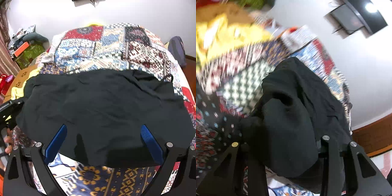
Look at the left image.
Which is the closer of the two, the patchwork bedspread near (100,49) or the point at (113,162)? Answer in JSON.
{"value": "point at (113,162)"}

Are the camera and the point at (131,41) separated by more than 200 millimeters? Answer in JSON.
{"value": true}

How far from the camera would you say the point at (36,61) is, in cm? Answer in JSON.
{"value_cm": 84.8}

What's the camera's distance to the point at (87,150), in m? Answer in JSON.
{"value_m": 0.125}

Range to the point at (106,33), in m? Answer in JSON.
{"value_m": 0.486}

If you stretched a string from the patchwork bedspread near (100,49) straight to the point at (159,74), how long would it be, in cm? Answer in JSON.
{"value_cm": 31.6}

